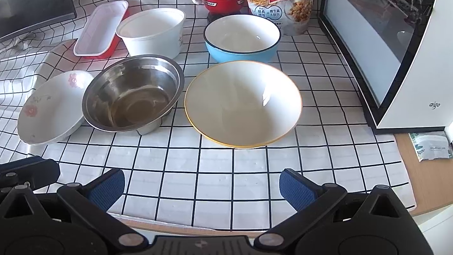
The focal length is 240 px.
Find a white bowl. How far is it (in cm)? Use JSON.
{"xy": [243, 104], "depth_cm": 35.8}
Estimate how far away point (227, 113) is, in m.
0.354
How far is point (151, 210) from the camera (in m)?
0.285
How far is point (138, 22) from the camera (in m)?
0.499
